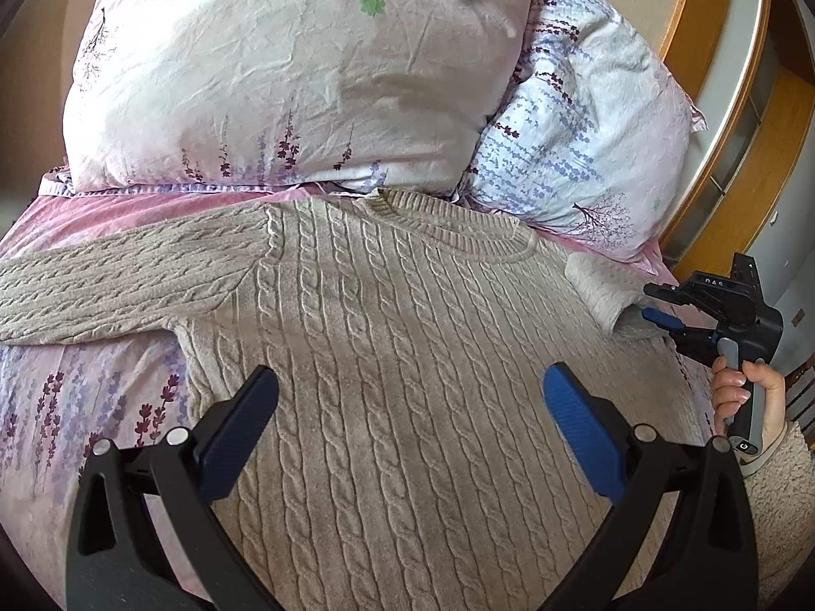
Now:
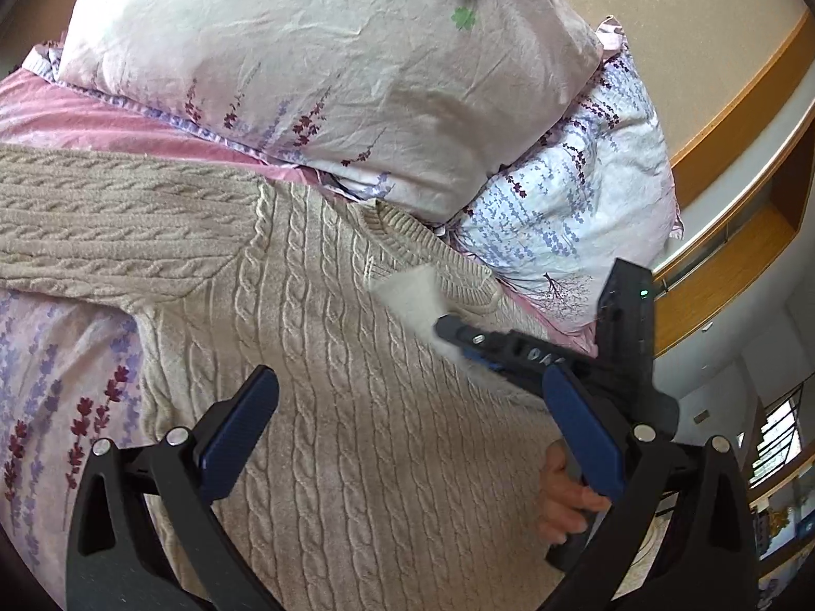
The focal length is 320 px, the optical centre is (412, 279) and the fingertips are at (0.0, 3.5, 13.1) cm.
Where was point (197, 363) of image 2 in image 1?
[224, 351]
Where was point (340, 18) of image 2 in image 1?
[271, 54]
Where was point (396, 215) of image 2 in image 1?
[402, 196]
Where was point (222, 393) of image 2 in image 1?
[247, 370]
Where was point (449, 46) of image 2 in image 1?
[371, 33]
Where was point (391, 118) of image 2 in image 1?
[353, 114]
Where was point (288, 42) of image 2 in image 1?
[241, 91]
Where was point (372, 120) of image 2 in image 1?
[338, 121]
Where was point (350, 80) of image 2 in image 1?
[303, 98]
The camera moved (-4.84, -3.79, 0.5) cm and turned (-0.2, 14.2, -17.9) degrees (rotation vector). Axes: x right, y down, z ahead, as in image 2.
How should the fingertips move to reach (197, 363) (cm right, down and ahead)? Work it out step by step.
In image 1: (224, 351)
Lens distortion: large, but it mostly cancels out here
Without the rotation = (224, 351) rotated by (0.2, -14.2, 17.9) degrees = (80, 277)
Disparity in x = 80 − 197 = -117 px
Pixels from centre = 80 − 412 = -332 px
Depth = (focal length × move right − pixels from centre × move ahead) / disparity = (320 × (-4.84) − (-332) × 0.5) / (-117) = (-1548.8 − (-166)) / (-117) = -1382.8 / (-117) = 11.8 cm
Right of the camera ≈ -9.8 cm
Down from the camera ≈ 3.9 cm
Offset = (right, down, depth) − fingertips = (-9.8, 3.9, 11.8) − (0.0, 3.5, 13.1) = (-9.8, 0.4, -1.3) cm
Between the fingers? no
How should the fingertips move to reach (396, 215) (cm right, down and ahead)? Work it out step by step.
In image 1: (402, 196)
Lens distortion: small
Without the rotation = (402, 196) rotated by (0.2, -14.2, 17.9) degrees = (349, 181)
Disparity in x = 349 − 396 = -47 px
Pixels from centre = 349 − 412 = -63 px
Depth = (focal length × move right − pixels from centre × move ahead) / disparity = (320 × (-4.84) − (-63) × 0.5) / (-47) = (-1548.8 − (-31.5)) / (-47) = -1517.3 / (-47) = 32.3 cm
Right of the camera ≈ -1.7 cm
Down from the camera ≈ -6.6 cm
Offset = (right, down, depth) − fingertips = (-1.7, -6.6, 32.3) − (0.0, 3.5, 13.1) = (-1.7, -10.1, 19.2) cm
Between the fingers? no
